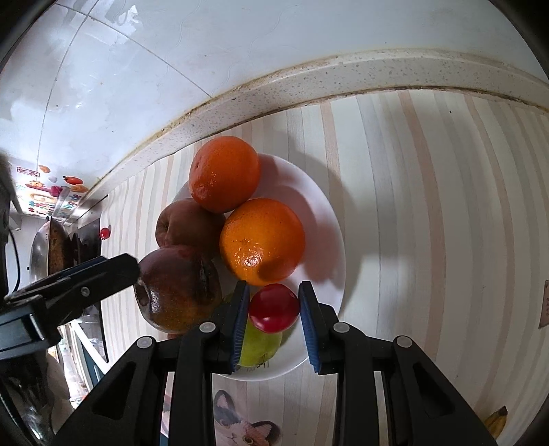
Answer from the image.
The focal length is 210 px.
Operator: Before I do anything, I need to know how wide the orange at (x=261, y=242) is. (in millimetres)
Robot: 59 millimetres
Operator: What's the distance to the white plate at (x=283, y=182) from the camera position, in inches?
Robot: 6.6 inches
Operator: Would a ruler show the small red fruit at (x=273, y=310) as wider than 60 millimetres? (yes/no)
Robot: No
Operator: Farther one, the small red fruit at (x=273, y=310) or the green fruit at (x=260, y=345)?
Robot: The green fruit
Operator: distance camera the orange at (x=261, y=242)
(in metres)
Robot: 0.135 metres
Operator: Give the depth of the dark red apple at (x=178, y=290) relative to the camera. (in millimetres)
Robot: 117 millimetres
